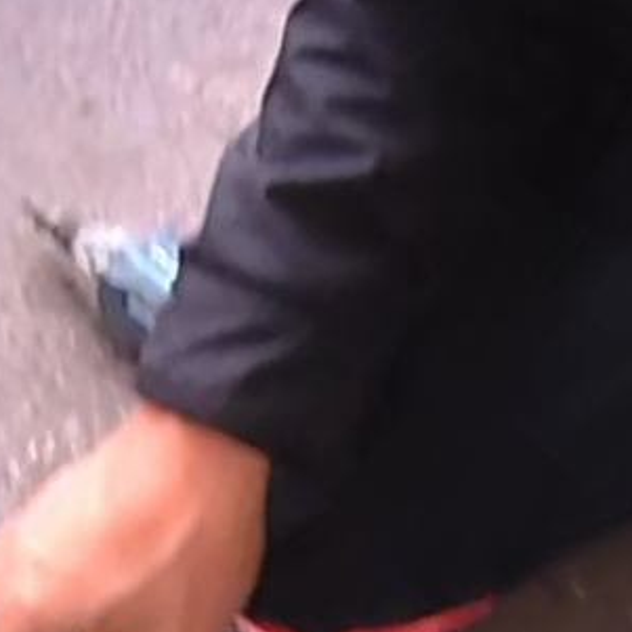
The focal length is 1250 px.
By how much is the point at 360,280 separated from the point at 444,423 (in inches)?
2.48

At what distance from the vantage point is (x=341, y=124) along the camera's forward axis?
41.1 centimetres

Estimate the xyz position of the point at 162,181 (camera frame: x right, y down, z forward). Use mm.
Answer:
(-107, -93, 886)

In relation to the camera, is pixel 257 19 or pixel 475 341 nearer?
pixel 475 341

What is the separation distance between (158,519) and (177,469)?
0.018 meters

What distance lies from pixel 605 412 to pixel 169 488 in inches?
6.46

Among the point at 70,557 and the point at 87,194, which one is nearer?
the point at 70,557

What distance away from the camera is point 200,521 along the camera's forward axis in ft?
1.341

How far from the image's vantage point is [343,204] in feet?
1.327

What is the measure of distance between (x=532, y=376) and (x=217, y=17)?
69.5 centimetres

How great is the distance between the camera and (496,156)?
397 mm

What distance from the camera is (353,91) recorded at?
408 millimetres

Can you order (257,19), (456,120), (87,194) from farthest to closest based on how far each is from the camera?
1. (257,19)
2. (87,194)
3. (456,120)

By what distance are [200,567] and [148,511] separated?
0.084 ft

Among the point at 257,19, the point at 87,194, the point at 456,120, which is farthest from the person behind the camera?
the point at 257,19

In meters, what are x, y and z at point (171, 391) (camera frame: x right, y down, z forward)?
(-0.047, 0.025, 0.410)

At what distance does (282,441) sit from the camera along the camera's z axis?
416 mm

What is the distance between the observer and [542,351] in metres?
0.432

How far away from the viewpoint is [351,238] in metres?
0.405

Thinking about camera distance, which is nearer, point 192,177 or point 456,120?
point 456,120

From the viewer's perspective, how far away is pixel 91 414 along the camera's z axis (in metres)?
0.701

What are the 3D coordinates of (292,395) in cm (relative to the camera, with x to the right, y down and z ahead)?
(-0.8, 2.6, 40.9)
